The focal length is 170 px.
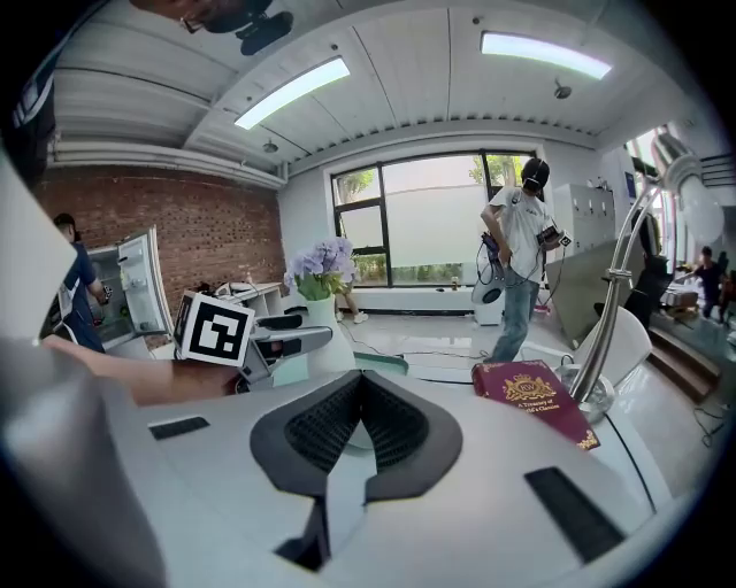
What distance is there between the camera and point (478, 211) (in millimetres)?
2292

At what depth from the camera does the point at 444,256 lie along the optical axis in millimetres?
2632

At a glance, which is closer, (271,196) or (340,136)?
(340,136)

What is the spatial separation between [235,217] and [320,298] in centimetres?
306.9

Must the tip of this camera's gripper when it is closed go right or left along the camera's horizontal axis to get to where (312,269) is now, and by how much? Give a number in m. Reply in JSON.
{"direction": "left", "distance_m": 0.082}

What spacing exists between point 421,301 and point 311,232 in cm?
223.5

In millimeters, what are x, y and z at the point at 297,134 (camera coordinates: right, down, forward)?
(-991, -2231, 1916)

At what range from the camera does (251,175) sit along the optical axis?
2193 mm

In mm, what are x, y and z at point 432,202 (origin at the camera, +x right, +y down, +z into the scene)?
(1057, -1378, 2492)

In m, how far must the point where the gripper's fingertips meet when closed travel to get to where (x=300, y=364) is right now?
0.405

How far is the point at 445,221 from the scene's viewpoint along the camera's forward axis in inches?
98.28

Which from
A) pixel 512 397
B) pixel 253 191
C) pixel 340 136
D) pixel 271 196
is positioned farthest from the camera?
pixel 271 196

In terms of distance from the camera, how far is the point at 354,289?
3037mm

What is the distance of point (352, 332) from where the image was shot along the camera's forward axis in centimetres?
233.5

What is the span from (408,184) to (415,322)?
7.171ft

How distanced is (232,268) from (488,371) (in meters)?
3.145

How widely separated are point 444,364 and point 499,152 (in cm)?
319.3

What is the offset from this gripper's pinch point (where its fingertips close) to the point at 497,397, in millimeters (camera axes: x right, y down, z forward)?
(223, 126, 113)

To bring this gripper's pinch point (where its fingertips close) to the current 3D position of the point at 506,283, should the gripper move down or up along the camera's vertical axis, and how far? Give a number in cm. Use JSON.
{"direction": "up", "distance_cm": 9.7}

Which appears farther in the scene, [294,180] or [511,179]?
[294,180]

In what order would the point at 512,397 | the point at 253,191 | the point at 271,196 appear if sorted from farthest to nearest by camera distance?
1. the point at 271,196
2. the point at 253,191
3. the point at 512,397

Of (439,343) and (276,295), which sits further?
(276,295)

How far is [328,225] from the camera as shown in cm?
285.0

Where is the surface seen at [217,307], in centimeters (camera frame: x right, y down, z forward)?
(-15.1, 1.8, 14.6)

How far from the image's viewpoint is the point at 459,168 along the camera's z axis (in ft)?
7.281

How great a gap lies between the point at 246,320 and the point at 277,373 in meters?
0.318

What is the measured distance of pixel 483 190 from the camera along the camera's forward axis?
2.185 meters
